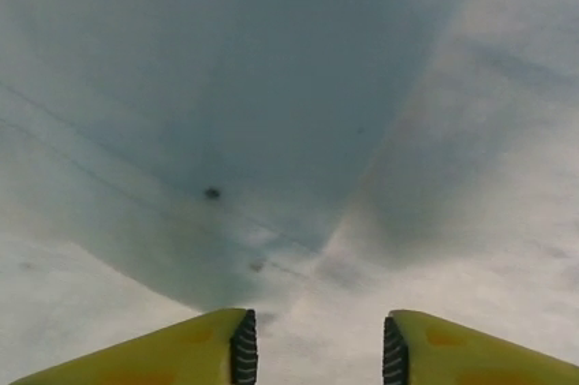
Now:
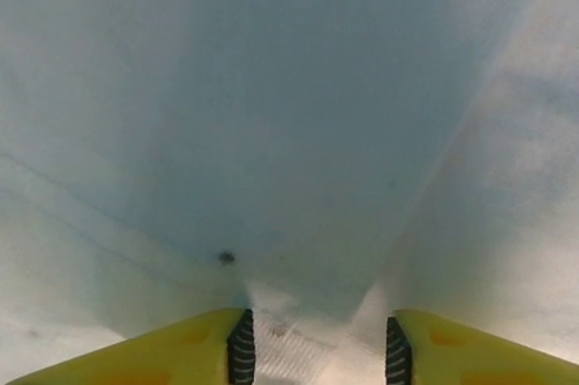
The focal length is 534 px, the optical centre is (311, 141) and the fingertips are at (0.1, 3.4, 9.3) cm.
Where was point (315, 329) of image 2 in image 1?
[290, 260]
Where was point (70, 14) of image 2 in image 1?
out of view
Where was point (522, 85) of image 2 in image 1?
[471, 50]
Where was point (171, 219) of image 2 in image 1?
[165, 156]
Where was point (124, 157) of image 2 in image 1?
[127, 99]
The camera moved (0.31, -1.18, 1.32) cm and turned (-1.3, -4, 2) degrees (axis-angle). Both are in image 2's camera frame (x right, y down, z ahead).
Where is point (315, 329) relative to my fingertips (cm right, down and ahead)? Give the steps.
Same point in image 1: (290, 260)
Lens distortion: small
Corrected for the turn = (290, 260) rotated by (1.3, 4, -2) degrees = (331, 247)
Shift in y = 247 - 329 = -82 px
Pixels from centre = 247 - 141 = 106 px
Depth = (focal length * move down - pixels from centre * move ahead) / shift = (534 * (-1.18) - 106 * 1.32) / (-82) = (-630.12 - 139.92) / (-82) = -770.04 / (-82) = 9.4 cm
Right of the camera = (x - centre x) * depth / focal length = (315 - 311) * 9.4 / 534 = 0.1 cm
Down from the camera = (y - centre y) * depth / focal length = (329 - 141) * 9.4 / 534 = 3.3 cm
Offset = (right, down, depth) - fingertips = (0.1, 3.3, 9.4) - (0.1, 3.4, 9.3) = (0.0, -0.1, 0.1) cm
Is that point where the fingertips would close? yes
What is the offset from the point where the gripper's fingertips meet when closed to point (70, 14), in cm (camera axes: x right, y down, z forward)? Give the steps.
Same point in image 1: out of view, so can't triangulate
Estimated depth: about 8.3 cm
Right of the camera = (x - centre x) * depth / focal length = (70 - 311) * 8.3 / 534 = -3.7 cm
Down from the camera = (y - centre y) * depth / focal length = (14 - 141) * 8.3 / 534 = -2.0 cm
Offset = (right, down, depth) - fingertips = (-3.7, -2.0, 8.3) - (0.1, 3.4, 9.3) = (-3.8, -5.4, -1.0) cm
Is that point where the fingertips would close? no
